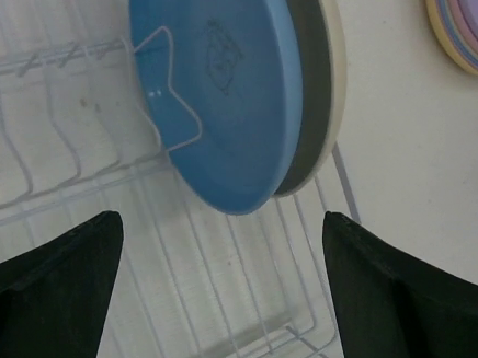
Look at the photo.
> Along the approach axis only, how far from the fingertips to the dish rack @ (21, 133)? Use a full sentence.
For the fingertips to be even with the dish rack @ (21, 133), the arm must advance 15 centimeters.
> Would the gripper have to move left or right to meet the dish rack @ (21, 133)? Use a full sentence.
Compared with the jaws, the dish rack @ (21, 133) is off to the left.
